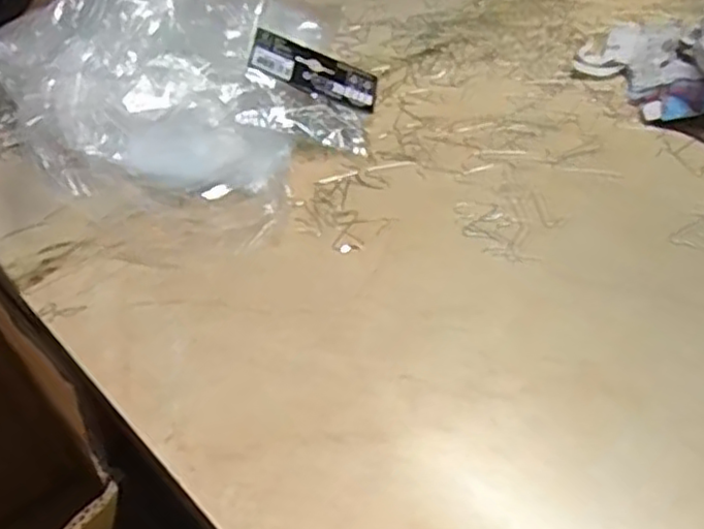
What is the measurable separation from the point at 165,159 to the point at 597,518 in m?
0.349

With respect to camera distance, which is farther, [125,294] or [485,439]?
[125,294]

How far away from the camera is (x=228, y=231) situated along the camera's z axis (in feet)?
1.487

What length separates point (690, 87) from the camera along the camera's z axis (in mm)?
515

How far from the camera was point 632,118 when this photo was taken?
1.726 ft

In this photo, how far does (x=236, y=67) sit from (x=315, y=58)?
68 mm

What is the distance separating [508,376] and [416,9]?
0.398 meters

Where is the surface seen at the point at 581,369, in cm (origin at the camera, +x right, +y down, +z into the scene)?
(12.1, 5.5, 37.4)

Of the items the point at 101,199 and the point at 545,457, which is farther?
the point at 101,199

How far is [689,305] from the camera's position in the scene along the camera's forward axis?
1.301 feet

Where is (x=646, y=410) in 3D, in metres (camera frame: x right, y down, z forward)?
(0.146, 0.072, 0.354)

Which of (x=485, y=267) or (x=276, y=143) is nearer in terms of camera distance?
(x=485, y=267)

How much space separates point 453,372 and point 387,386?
36 millimetres

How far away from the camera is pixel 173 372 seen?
1.254 ft

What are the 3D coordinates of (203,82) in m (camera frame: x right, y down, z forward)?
(-0.105, -0.129, 0.507)

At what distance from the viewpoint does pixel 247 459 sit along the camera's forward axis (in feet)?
1.116

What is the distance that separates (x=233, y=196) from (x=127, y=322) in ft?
0.372

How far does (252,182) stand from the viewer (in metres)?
0.480

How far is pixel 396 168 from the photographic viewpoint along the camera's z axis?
491 millimetres

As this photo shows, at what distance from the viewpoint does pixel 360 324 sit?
15.67 inches

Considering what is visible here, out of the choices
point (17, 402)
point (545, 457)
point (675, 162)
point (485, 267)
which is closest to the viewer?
point (545, 457)

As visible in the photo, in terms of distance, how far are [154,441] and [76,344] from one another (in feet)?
0.281

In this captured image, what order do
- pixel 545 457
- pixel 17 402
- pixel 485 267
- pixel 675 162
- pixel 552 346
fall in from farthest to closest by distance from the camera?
pixel 17 402 > pixel 675 162 > pixel 485 267 > pixel 552 346 > pixel 545 457
